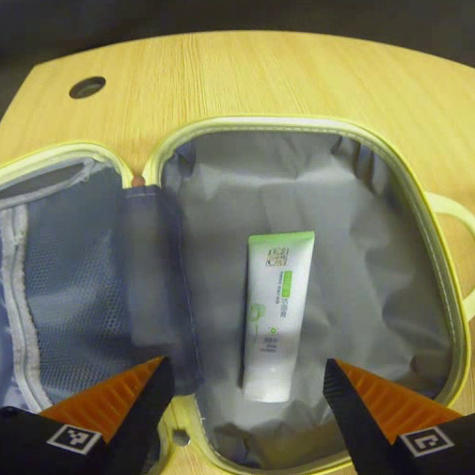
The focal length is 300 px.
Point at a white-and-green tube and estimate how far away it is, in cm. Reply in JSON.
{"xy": [275, 316], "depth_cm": 21.4}
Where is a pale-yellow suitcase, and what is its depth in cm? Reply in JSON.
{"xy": [308, 128], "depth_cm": 26.1}
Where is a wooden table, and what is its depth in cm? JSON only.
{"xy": [308, 76], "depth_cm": 39.2}
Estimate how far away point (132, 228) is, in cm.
20.3
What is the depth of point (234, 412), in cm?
21.5
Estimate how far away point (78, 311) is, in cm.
20.7
